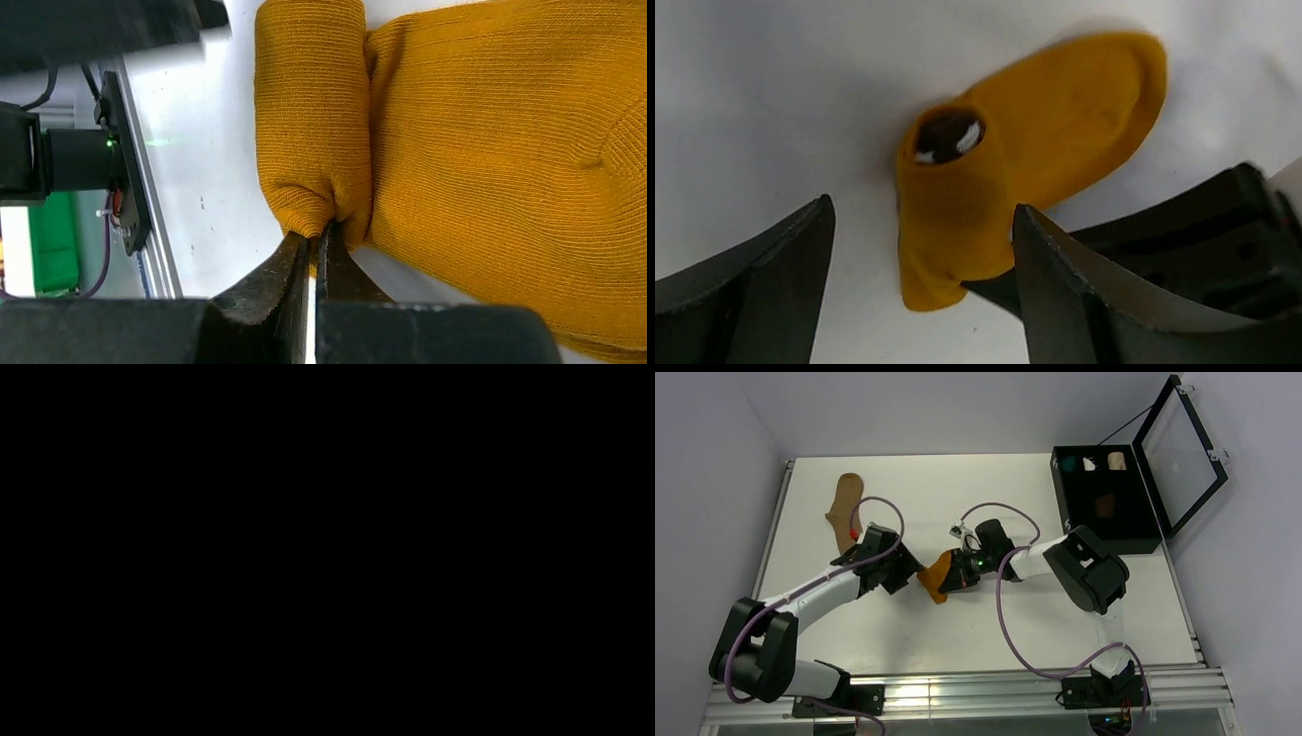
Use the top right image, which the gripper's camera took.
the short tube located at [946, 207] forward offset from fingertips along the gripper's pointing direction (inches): 0.7
